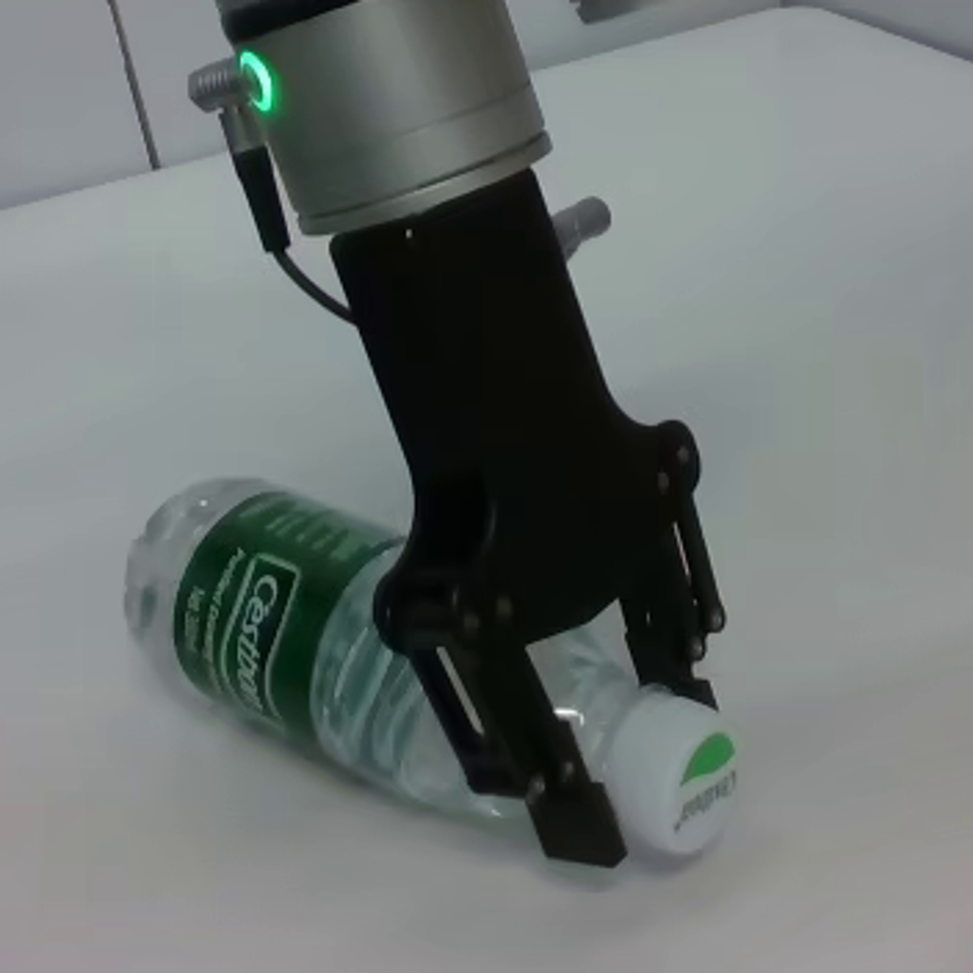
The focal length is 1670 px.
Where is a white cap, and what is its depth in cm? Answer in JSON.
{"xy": [675, 747], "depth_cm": 36.7}
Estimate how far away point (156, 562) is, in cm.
45.2
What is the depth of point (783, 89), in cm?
88.6
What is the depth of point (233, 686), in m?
0.426
